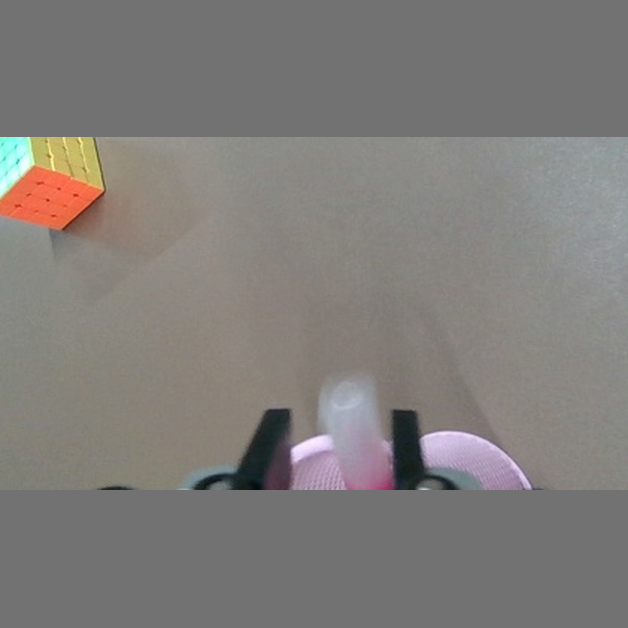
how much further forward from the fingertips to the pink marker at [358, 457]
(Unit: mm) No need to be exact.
about 21 millimeters
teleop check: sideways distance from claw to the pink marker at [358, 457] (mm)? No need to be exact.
right 5 millimeters
